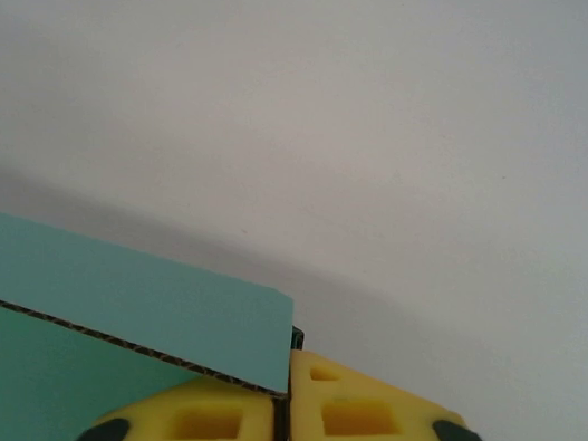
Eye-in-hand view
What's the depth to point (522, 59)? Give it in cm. 35.1
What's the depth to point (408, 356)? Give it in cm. 21.0
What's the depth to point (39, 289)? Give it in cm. 8.6
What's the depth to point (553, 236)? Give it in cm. 26.3
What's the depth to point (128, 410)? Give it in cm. 6.7
